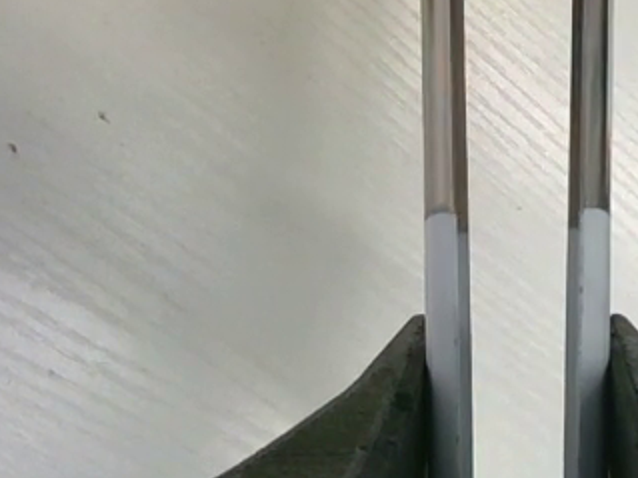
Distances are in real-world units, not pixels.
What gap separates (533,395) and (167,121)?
12.2cm

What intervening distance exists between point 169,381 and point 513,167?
104 mm

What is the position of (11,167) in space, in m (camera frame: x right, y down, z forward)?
(-0.068, -0.017, 0.220)

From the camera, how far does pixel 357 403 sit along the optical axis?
106 mm

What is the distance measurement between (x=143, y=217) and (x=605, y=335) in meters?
0.135

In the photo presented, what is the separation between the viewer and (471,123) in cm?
22.7

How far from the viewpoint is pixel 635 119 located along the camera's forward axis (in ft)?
0.760

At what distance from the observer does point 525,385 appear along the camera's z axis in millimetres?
242

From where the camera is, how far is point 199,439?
0.235m

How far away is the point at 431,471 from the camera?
117mm

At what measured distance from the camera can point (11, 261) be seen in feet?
0.735

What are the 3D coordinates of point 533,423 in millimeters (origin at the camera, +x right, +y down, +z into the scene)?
(61, 53, 244)

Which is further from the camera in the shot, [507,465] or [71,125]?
[507,465]

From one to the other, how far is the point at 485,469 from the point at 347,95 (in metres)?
0.112

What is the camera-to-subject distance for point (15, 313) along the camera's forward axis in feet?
0.741

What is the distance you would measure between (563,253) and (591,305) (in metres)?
0.118

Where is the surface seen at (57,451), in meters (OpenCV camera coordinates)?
(-0.061, 0.052, 0.232)

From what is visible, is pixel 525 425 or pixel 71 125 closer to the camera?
pixel 71 125

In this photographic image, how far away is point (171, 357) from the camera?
9.10 inches
